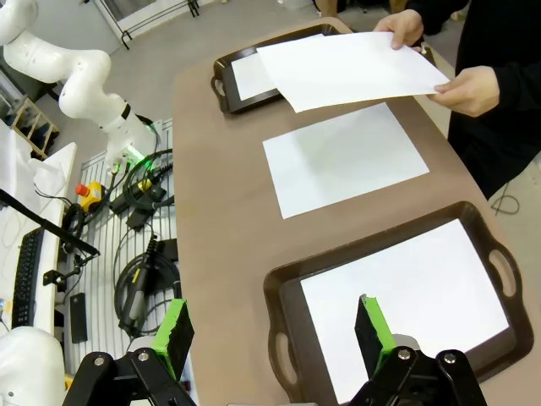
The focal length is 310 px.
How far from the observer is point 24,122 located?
2543 mm

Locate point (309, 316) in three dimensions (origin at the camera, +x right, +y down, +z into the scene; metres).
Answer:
(0.061, 0.167, 0.461)

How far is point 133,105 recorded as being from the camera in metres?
2.736

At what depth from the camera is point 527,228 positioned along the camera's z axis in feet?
3.871

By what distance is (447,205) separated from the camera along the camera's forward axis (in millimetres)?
459

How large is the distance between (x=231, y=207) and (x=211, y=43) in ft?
9.825

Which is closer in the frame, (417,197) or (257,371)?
(257,371)

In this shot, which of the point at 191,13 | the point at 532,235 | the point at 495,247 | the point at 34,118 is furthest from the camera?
the point at 191,13

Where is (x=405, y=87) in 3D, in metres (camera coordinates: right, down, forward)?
(0.210, -0.193, 0.418)

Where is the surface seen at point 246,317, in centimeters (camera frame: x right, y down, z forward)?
(-4.2, 18.0, 49.5)

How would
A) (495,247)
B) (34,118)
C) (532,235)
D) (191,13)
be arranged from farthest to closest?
(191,13)
(34,118)
(532,235)
(495,247)

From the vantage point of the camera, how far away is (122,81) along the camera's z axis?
3.131m

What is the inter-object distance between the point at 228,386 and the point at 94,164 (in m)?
1.014

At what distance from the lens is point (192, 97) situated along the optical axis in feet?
2.787

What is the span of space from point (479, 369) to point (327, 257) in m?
0.316

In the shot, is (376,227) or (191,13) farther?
(191,13)

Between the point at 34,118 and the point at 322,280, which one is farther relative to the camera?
the point at 34,118

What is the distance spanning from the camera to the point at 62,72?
0.632 m

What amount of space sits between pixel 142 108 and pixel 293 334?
9.168 ft

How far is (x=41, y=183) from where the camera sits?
99.0cm

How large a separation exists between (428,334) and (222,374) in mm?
336

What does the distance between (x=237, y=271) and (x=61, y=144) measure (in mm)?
3370

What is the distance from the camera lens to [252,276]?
0.530 m
